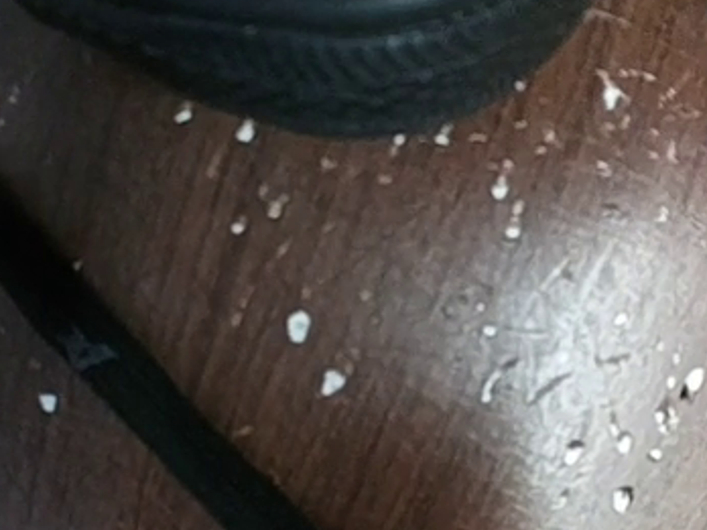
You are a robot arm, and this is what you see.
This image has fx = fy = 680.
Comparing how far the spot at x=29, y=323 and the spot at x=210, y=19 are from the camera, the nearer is the spot at x=210, y=19.
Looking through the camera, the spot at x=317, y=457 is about 10.1 centimeters away.
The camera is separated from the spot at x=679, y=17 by 9.8 centimeters.
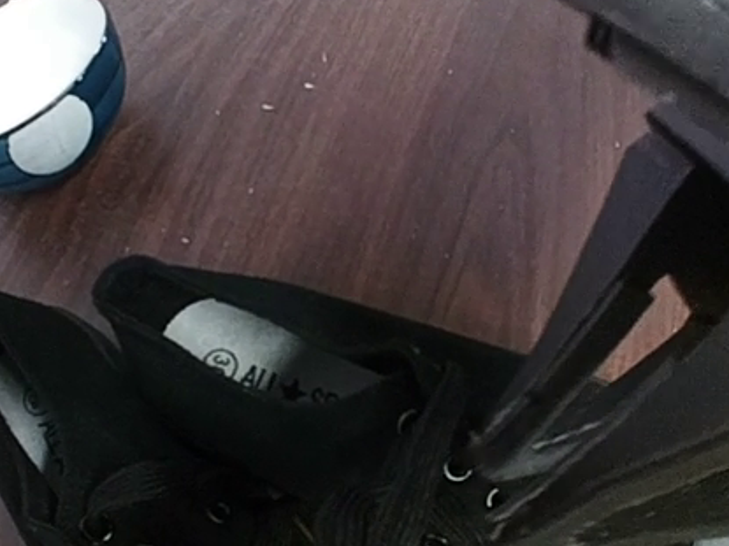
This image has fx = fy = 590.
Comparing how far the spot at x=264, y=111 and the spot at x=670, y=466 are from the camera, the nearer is the spot at x=670, y=466.
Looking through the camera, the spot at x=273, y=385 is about 20.4 centimeters away.
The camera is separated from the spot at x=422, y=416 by 14.8 centimeters.
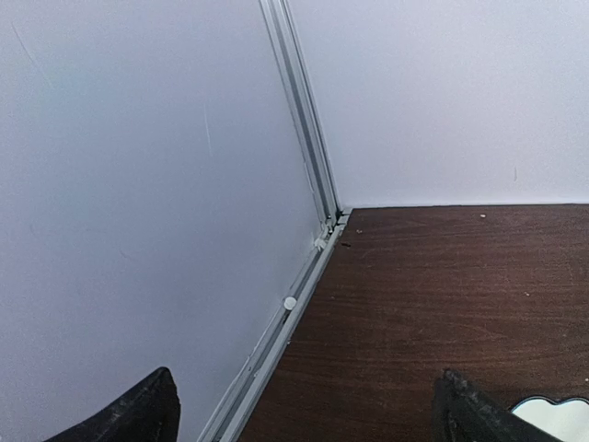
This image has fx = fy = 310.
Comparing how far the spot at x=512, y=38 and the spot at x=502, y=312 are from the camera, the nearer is the spot at x=502, y=312.
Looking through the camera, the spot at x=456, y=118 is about 38.8 centimeters away.
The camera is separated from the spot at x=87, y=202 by 17.3 centimeters.
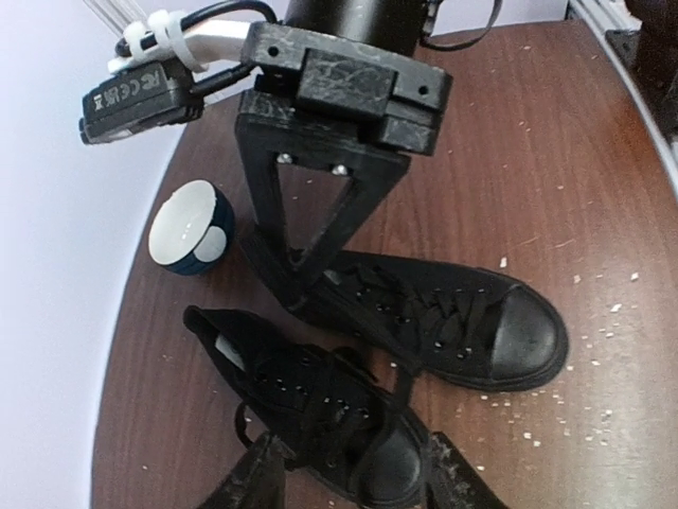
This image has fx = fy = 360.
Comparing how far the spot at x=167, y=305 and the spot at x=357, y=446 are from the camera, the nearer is the spot at x=357, y=446.
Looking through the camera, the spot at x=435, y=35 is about 44.3 centimeters away.
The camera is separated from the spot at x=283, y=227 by 14.4 centimeters.
